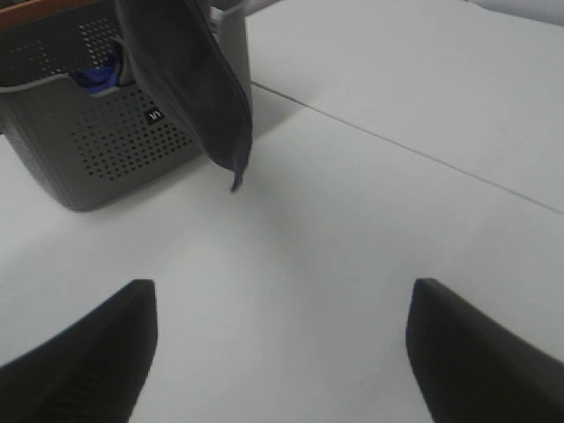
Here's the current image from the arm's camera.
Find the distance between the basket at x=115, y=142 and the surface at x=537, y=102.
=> 24.9 inches
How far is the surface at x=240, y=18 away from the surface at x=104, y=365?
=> 20.8 inches
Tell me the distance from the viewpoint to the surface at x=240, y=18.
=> 21.7 inches
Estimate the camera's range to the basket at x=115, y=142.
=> 20.6 inches
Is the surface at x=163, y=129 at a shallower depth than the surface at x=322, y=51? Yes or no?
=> Yes
